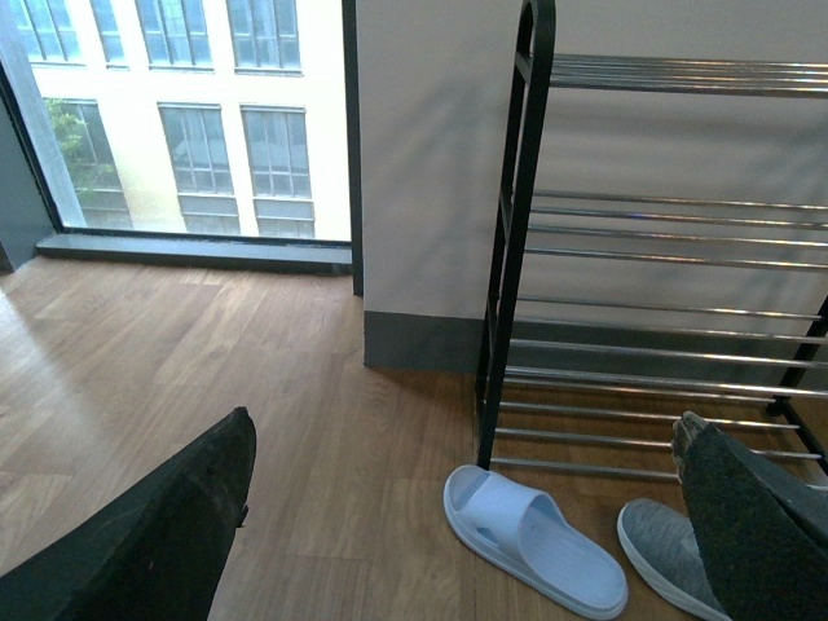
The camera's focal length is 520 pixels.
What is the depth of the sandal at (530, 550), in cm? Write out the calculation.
Physical span ~ 9.4 cm
Edges: (515, 576), (558, 505)
Span in the image = sqrt((558 - 515)**2 + (576 - 505)**2) = 83 px
Depth = focal length * physical span / span in the image = 520 * 9.4 / 83 = 58.9 cm
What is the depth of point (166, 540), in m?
0.070
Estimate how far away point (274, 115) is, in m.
1.261
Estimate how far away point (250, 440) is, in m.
0.096
